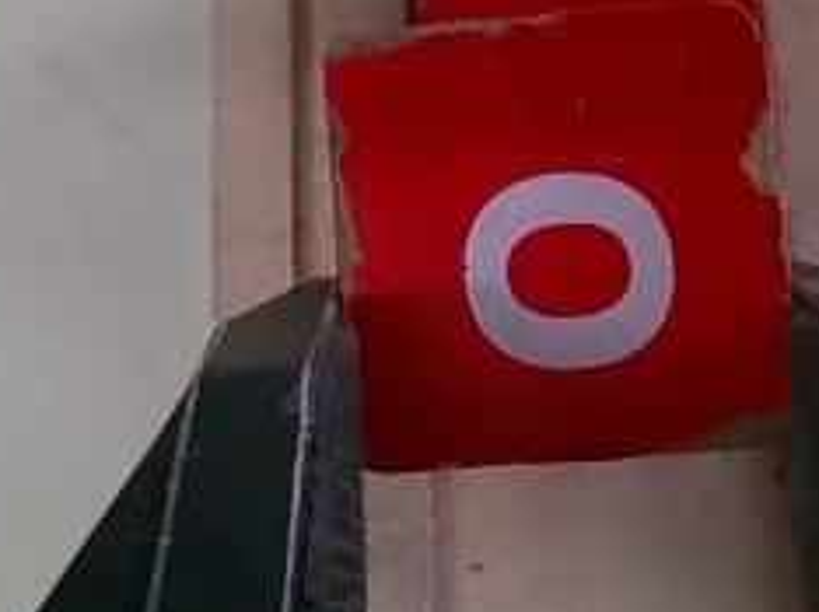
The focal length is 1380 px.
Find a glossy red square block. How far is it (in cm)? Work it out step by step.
Pixel: (568, 264)
Opposite edges: (542, 19), (585, 454)
Size in the image = sqrt((585 - 542)**2 + (454 - 19)**2) = 437 px
Physical size ~ 3.0 cm
Distance = focal length * physical size / size in the image = 1380 * 3.0 / 437 = 9.5 cm
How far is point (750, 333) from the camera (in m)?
0.09
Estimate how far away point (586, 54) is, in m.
0.10
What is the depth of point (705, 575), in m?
0.12
